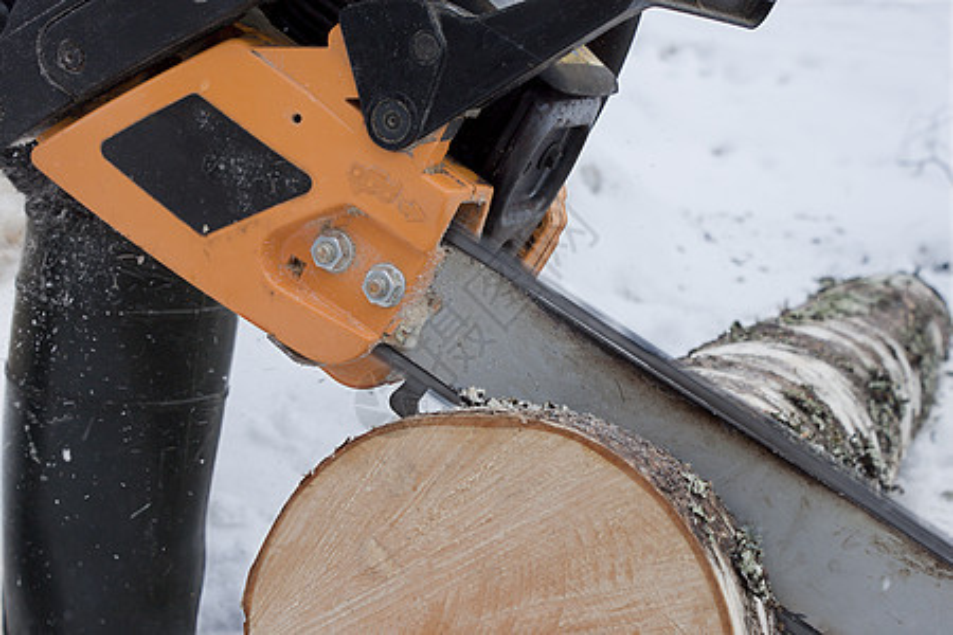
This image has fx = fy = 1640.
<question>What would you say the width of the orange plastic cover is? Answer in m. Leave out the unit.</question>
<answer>0.129</answer>
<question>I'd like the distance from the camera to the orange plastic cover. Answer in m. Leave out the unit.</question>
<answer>0.729</answer>
